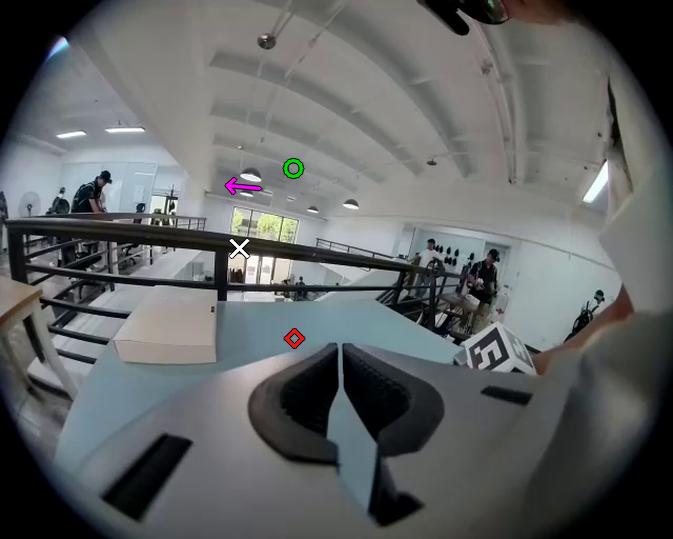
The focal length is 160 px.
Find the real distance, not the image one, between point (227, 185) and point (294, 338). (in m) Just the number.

6.98

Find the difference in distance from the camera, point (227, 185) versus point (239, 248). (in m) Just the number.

4.35

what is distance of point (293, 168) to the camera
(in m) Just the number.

4.64

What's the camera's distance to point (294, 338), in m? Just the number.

0.48

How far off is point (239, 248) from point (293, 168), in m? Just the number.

5.29

